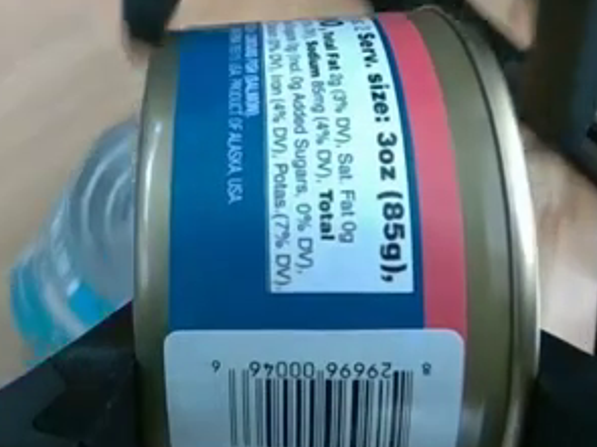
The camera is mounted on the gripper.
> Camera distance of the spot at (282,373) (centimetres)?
7.2 cm
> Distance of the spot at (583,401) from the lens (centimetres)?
6.9 cm
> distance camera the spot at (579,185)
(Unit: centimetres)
71.8 cm
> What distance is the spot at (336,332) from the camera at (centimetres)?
7.1 cm
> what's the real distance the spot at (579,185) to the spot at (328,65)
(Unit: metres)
0.698 m
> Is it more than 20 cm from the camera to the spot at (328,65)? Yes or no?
No
